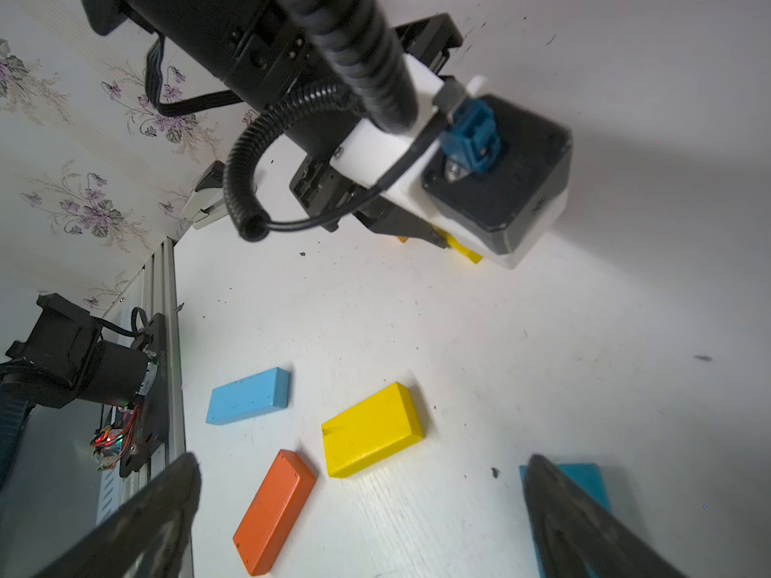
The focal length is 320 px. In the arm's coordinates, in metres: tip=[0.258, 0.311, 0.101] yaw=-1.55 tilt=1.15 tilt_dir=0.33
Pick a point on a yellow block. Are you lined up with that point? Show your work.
Yellow block: pixel (372, 430)
Spot straight below the gripper: (465, 493)
Gap right in the picture ≈ -0.044 m
Gap up in the picture ≈ 0.030 m
Picture right, in the arm's axes = (cos(yaw), sin(yaw)) = (cos(-1.55), sin(-1.55)) = (0.021, -1.000)
Picture up, in the arm's axes = (-sin(yaw), cos(yaw)) = (1.000, 0.021)
Move = gap right · picture right + gap up · picture up = -0.044 · (0.021, -1.000) + 0.030 · (1.000, 0.021) = (0.029, 0.045) m
Goal = tip + move = (0.258, 0.311) + (0.029, 0.045) = (0.287, 0.356) m
Length of the move = √(0.029² + 0.045²) = 0.054 m
Lined up (within 0.02 m)? 0.054 ≥ 0.02, so no
